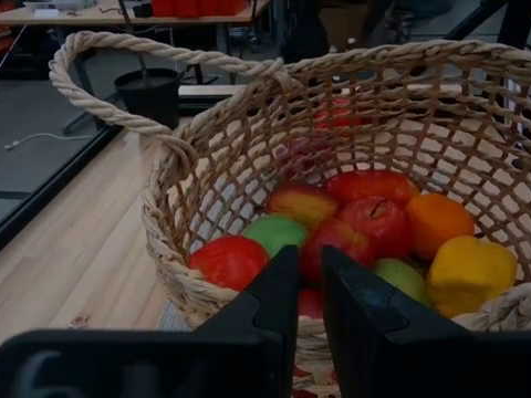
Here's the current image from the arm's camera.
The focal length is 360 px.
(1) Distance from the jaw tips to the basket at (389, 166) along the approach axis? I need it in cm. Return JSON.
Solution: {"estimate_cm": 27.9}
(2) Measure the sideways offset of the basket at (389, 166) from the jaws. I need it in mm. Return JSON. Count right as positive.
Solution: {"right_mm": 105}
